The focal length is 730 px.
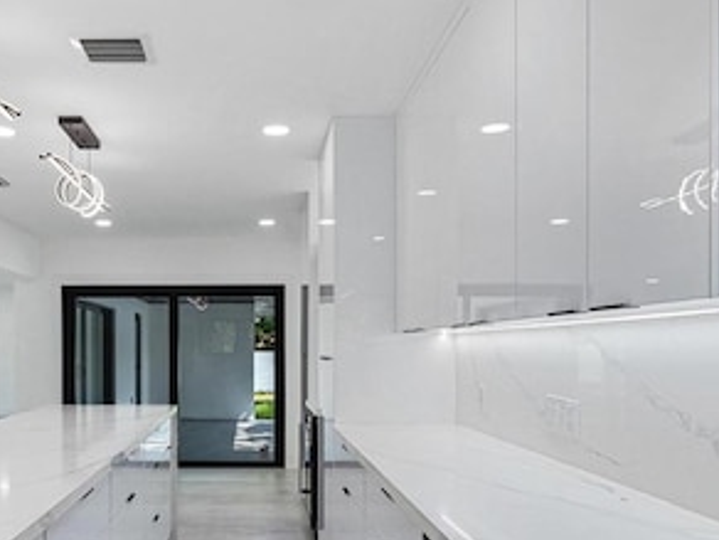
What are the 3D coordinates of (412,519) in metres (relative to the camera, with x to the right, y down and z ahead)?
(0.13, 0.64, 1.86)

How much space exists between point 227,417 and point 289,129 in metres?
4.51

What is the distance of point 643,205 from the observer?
1.41 m

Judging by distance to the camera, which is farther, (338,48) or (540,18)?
(338,48)

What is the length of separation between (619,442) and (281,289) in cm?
616

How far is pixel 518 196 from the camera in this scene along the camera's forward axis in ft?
6.83

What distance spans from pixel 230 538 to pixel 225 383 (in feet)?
10.8

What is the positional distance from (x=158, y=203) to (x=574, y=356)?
174 inches

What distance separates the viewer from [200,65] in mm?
3216

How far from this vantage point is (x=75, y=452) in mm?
2497

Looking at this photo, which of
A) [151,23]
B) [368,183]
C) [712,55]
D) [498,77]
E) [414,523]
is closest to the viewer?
[712,55]

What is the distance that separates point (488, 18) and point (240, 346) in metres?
6.05

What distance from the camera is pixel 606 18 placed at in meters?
1.63

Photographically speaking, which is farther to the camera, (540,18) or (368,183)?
(368,183)

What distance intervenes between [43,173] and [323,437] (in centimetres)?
272

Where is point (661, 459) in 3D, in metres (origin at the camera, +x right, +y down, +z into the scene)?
(0.73, 0.48, 1.94)

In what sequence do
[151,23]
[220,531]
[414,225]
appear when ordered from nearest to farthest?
[151,23]
[414,225]
[220,531]

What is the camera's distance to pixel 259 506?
5805 mm

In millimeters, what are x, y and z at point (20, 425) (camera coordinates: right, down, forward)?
(-1673, 759, 3346)

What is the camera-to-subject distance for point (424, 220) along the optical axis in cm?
318

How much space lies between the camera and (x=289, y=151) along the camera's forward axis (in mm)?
4661

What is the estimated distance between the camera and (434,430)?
3528 mm

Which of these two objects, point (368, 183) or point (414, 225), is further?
point (368, 183)
